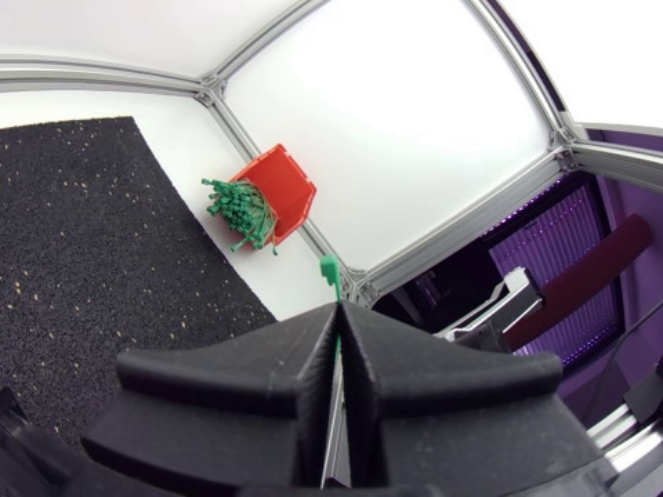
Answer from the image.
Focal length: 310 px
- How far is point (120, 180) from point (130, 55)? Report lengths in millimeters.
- ~296 mm.
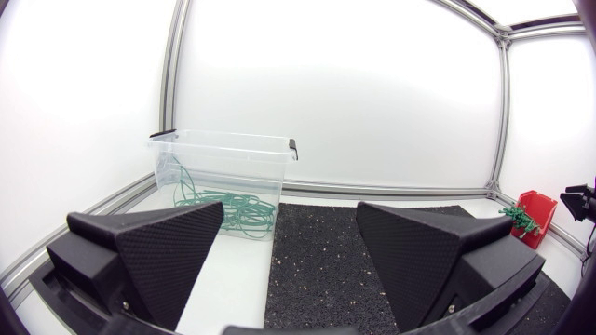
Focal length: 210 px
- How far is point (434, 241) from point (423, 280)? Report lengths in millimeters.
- ~15 mm.
